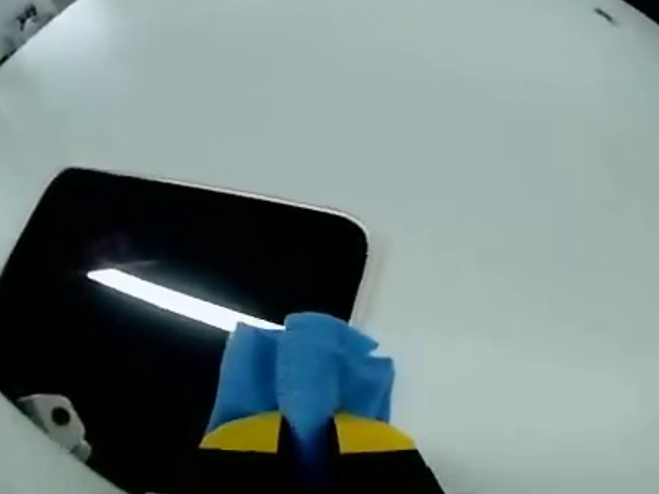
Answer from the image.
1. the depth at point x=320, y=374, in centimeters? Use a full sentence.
Measured from the camera, point x=320, y=374 is 11 centimeters away.
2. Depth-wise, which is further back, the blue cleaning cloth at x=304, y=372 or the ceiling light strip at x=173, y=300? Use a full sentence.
Seen from the camera, of the blue cleaning cloth at x=304, y=372 and the ceiling light strip at x=173, y=300 the further one is the ceiling light strip.
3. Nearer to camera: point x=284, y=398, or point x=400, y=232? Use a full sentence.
In this photo, of point x=284, y=398 and point x=400, y=232, the one closer to the camera is point x=284, y=398.
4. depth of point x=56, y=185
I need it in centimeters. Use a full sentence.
Point x=56, y=185 lies at roughly 19 centimeters from the camera.
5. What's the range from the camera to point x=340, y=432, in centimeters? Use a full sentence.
Point x=340, y=432 is at a depth of 9 centimeters.
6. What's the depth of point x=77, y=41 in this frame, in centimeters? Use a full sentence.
The z-distance from the camera to point x=77, y=41 is 33 centimeters.
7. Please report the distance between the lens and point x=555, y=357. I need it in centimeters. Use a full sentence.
Looking through the camera, point x=555, y=357 is about 13 centimeters away.
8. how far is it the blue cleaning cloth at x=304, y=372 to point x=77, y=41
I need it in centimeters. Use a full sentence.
A string stretched from the blue cleaning cloth at x=304, y=372 to point x=77, y=41 would measure 54 centimeters.
